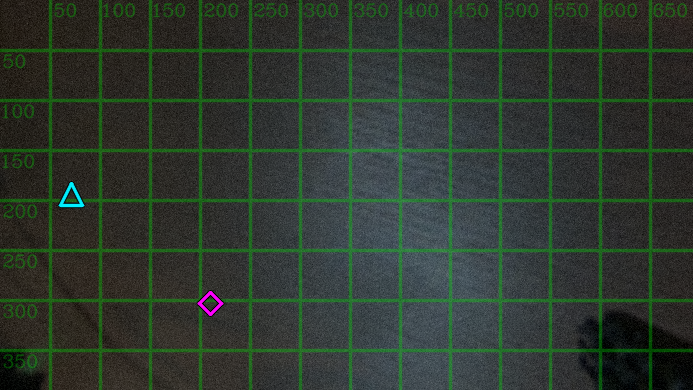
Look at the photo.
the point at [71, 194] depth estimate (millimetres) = 303
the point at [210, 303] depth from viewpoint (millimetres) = 301
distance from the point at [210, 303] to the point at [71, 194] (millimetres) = 99
